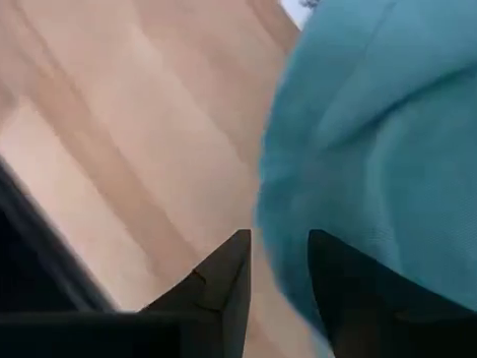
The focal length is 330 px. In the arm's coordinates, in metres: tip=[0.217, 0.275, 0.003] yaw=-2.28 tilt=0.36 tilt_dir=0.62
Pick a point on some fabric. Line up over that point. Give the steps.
Fabric: pixel (416, 161)
Going straight down, the gripper lands at: (280, 241)
Gap right in the picture ≈ 0.039 m
Gap up in the picture ≈ 0.028 m
Picture right, in the arm's axes = (cos(yaw), sin(yaw)) = (cos(-2.28), sin(-2.28)) = (-0.651, -0.759)
Picture up, in the arm's axes = (-sin(yaw), cos(yaw)) = (0.759, -0.651)
Move = gap right · picture right + gap up · picture up = 0.039 · (-0.651, -0.759) + 0.028 · (0.759, -0.651) = (-0.004, -0.048) m
Goal = tip + move = (0.217, 0.275) + (-0.004, -0.048) = (0.213, 0.227) m
Length of the move = √((-0.004)² + (-0.048)²) = 0.048 m
Lined up before moving (within 0.02 m)? 0.048 ≥ 0.02, so no
